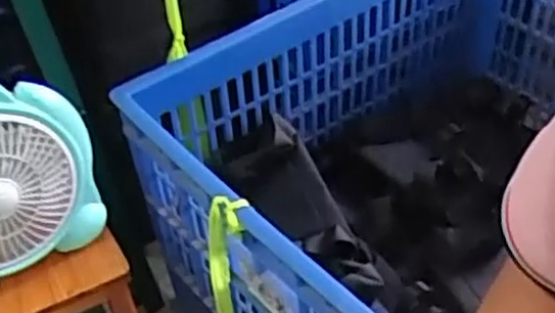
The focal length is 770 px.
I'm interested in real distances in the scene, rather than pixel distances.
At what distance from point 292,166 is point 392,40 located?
32.6cm

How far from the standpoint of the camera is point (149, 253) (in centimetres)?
145.0

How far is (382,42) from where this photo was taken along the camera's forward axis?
4.418 feet

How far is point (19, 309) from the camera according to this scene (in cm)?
87.2

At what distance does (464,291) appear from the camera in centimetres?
113.2

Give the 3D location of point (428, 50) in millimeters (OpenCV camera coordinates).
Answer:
(282, -196, 1447)

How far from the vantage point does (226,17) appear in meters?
1.315

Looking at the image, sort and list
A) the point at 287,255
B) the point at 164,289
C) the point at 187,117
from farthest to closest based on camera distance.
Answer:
the point at 164,289 > the point at 187,117 > the point at 287,255

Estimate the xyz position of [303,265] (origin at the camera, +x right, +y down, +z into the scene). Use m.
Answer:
(0.028, 0.119, 0.835)

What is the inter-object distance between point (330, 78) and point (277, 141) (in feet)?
0.622

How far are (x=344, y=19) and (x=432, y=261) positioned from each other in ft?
1.335

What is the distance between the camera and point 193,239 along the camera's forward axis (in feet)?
3.686

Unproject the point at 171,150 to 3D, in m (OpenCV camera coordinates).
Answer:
(-0.133, -0.006, 0.974)

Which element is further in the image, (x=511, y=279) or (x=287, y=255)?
(x=287, y=255)

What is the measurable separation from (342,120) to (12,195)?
27.63 inches

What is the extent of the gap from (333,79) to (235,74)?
231mm

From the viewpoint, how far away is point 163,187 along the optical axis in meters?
1.087

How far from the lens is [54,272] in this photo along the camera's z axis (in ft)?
2.962

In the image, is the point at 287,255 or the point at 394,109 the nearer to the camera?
the point at 287,255

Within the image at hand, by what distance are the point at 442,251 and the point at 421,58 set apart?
42.2 centimetres

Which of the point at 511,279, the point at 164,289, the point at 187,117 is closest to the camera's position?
the point at 511,279

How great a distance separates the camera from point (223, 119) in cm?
117.9
